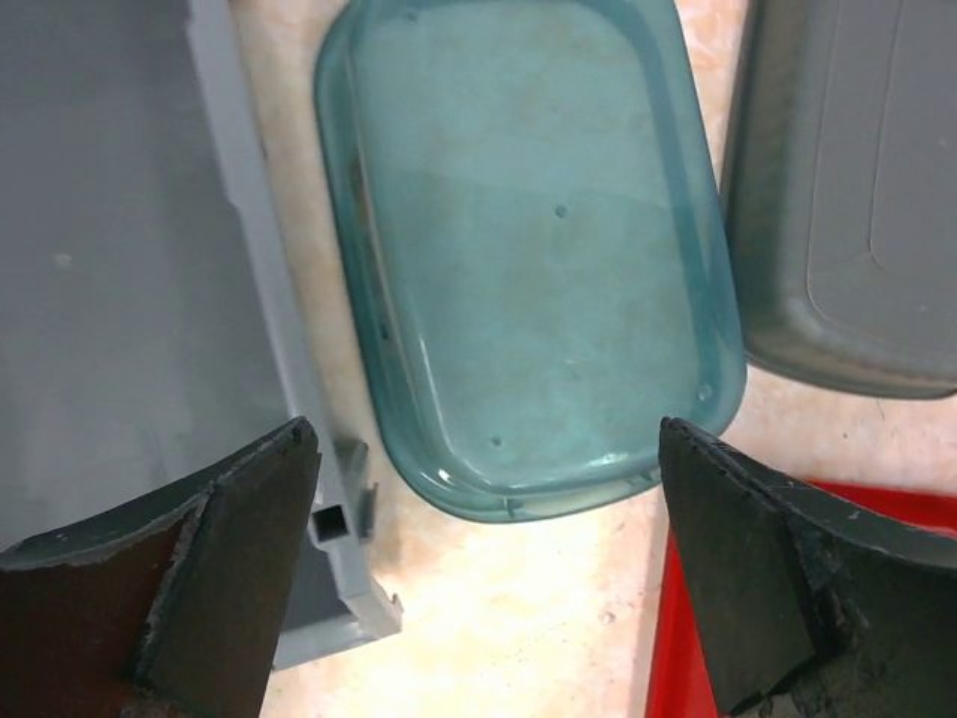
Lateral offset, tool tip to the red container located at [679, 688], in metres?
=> Right by 0.139 meters.
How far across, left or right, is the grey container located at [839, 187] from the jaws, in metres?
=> Right by 0.230 meters.
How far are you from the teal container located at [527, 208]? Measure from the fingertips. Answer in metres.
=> About 0.289 meters.
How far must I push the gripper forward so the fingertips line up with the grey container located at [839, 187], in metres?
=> About 0.254 meters.
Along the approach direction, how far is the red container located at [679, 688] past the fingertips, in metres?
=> About 0.008 meters.
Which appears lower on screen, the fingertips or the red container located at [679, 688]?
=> The red container located at [679, 688].
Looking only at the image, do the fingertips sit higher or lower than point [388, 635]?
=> Higher.
